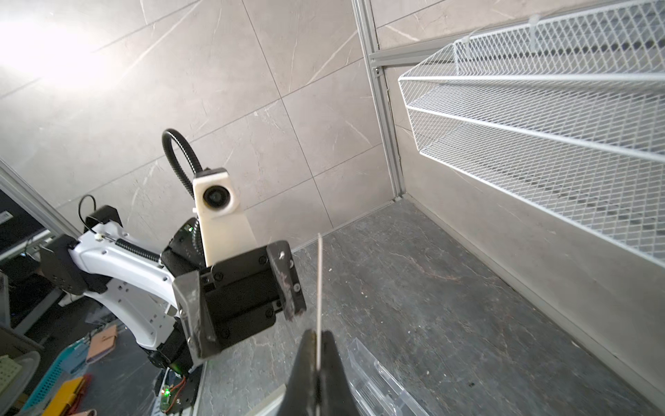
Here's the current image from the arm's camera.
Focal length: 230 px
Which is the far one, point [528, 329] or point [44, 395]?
point [44, 395]
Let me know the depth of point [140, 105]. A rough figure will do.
0.60 m
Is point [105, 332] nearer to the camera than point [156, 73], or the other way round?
point [156, 73]
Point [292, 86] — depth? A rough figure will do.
0.66 m
